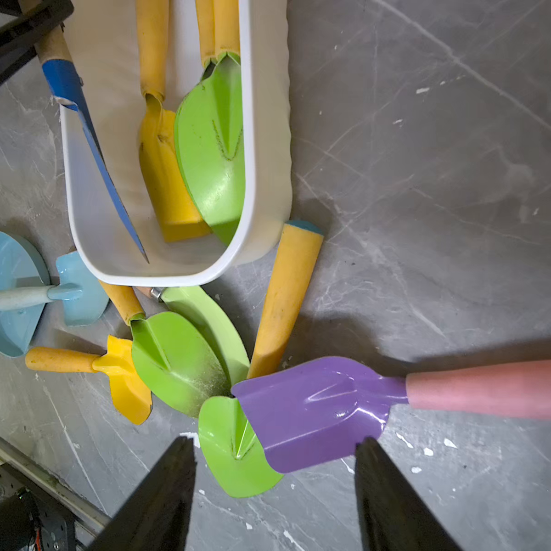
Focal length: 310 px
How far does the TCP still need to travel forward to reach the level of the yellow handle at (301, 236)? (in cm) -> 11.0 centimetres
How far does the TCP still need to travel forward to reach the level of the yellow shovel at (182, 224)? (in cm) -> 17.1 centimetres
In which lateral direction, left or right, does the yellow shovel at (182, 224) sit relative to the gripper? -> Left
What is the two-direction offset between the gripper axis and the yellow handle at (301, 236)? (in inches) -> Right: 0.7 inches, then up: 1.0 inches
